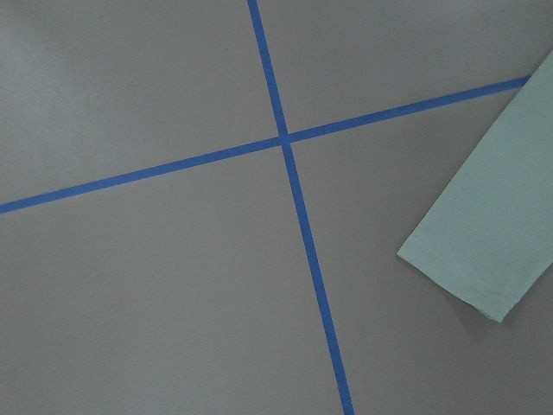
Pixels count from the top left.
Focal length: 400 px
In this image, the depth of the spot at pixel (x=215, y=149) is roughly 0.434 m.
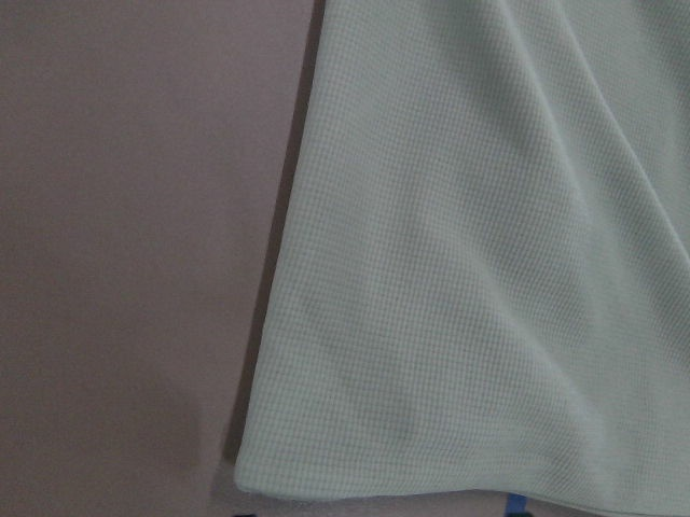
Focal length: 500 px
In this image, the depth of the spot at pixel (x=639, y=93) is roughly 0.244 m.
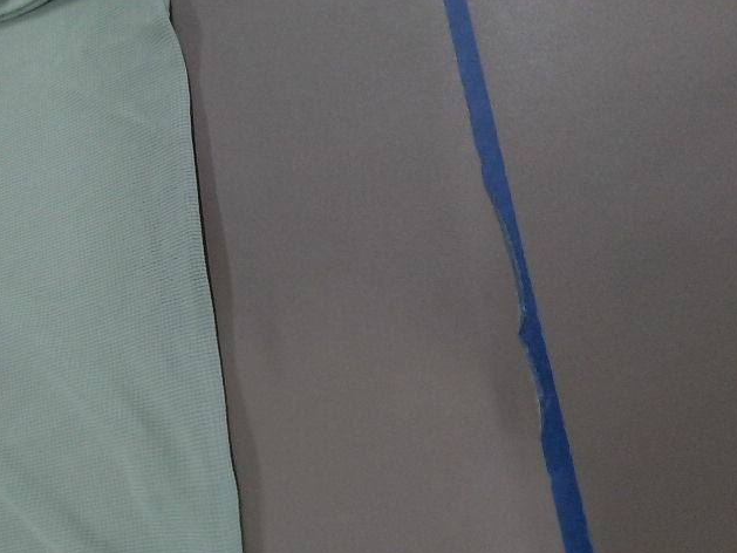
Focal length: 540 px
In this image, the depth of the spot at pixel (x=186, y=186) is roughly 0.271 m.
